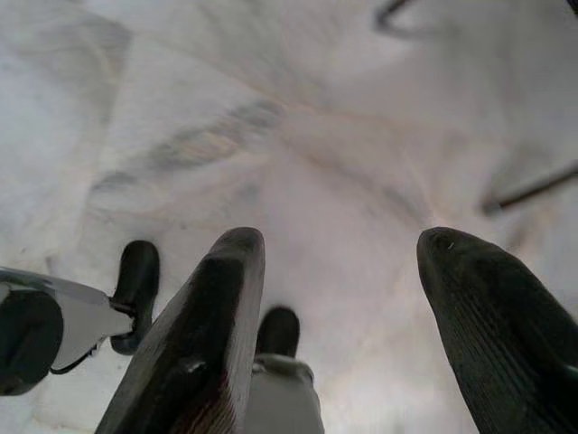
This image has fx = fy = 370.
(1) Which one's further back, the spot at (21,306) or the spot at (178,117)?
Solution: the spot at (178,117)
(2) Find the distance between the spot at (222,101) and the spot at (182,221).
Solution: 23.4 centimeters
(3) What is the distance between the spot at (153,69) and the spot at (56,231), measured point to point?
Solution: 35.4 centimeters
(4) Depth of the spot at (405,421) from the viewer?
Solution: 64.8 centimeters
(5) Tell me how far into the scene the spot at (222,101) sits, measured from the camera.
Solution: 68.5 centimeters
(6) How far off is the spot at (182,221) from whoever took this picture?
Solution: 66.6 centimeters
(7) how far is the spot at (405,421) from the spot at (21,306) in real life
Solution: 62.5 centimeters
